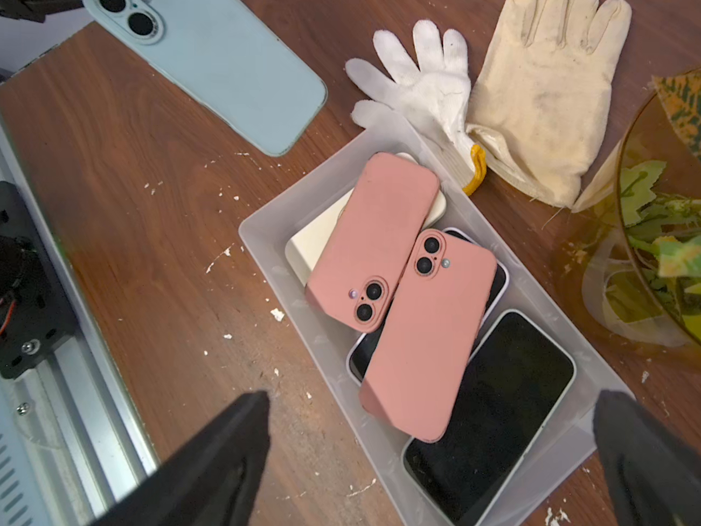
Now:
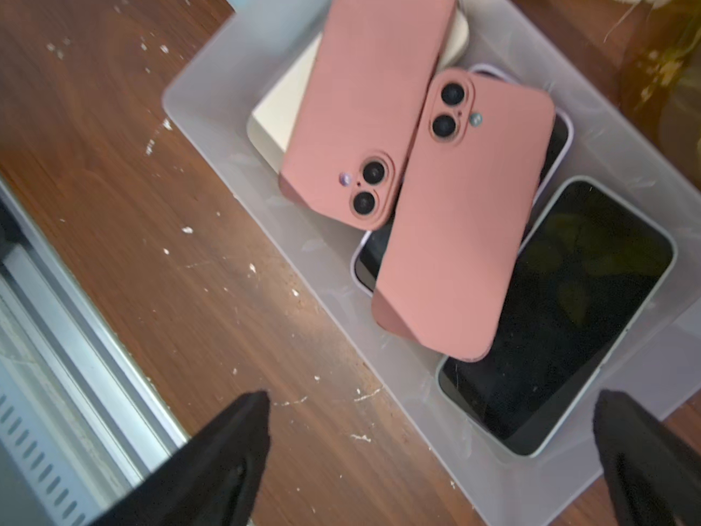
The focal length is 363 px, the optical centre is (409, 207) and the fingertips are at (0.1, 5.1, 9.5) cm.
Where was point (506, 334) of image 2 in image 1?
[457, 423]
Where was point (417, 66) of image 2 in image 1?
[410, 223]
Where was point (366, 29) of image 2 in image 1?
[379, 195]
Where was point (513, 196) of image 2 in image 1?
[466, 316]
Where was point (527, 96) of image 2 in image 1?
[479, 251]
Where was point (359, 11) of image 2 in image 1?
[376, 184]
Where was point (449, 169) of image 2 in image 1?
[425, 294]
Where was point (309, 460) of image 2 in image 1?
out of view
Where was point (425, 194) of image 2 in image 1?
[407, 309]
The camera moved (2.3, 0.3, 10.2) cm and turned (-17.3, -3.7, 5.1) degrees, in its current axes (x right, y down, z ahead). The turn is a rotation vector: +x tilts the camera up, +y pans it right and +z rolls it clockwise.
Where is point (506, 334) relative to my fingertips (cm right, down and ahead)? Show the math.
Same point in image 1: (457, 423)
Lens distortion: small, but non-square pixels can throw off triangulation
Depth by eye ≈ 22.2 cm
Right of the camera ≈ 5.9 cm
Down from the camera ≈ 7.2 cm
From the fingertips = (right, down, depth) - fingertips = (5.9, 7.2, 22.2) - (0.1, 5.1, 9.5) = (5.8, 2.1, 12.7) cm
Is that point where the fingertips would close? no
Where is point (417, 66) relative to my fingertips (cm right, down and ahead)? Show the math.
Same point in image 1: (410, 223)
Lens distortion: small, but non-square pixels can throw off triangulation
Depth by eye ≈ 21.9 cm
Right of the camera ≈ 0.5 cm
Down from the camera ≈ -7.9 cm
From the fingertips = (right, down, depth) - fingertips = (0.5, -7.9, 21.9) - (0.1, 5.1, 9.5) = (0.4, -13.0, 12.4) cm
Is that point where the fingertips would close? no
